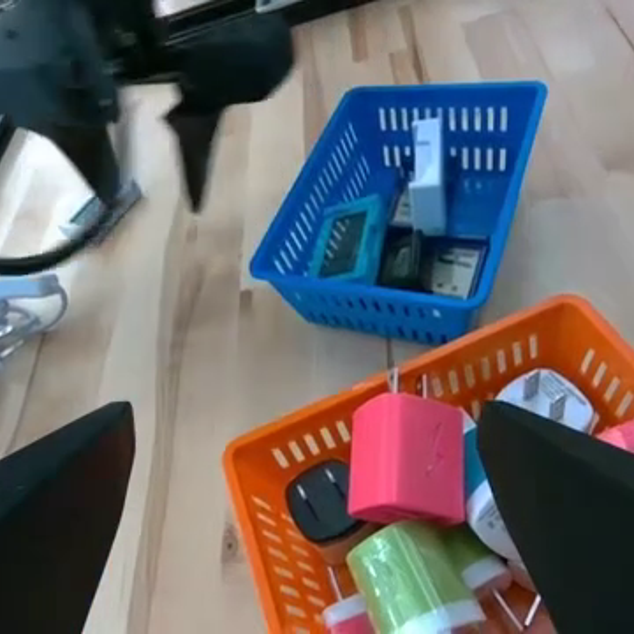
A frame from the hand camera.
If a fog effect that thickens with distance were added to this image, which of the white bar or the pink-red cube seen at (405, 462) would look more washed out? the white bar
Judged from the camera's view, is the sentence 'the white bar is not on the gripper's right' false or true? false
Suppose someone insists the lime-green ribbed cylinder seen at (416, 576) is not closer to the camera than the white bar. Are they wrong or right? wrong
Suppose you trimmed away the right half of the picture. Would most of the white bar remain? no
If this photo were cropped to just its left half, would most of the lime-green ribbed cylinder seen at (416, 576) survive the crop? no
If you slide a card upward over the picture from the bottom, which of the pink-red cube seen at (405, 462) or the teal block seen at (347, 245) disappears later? the teal block
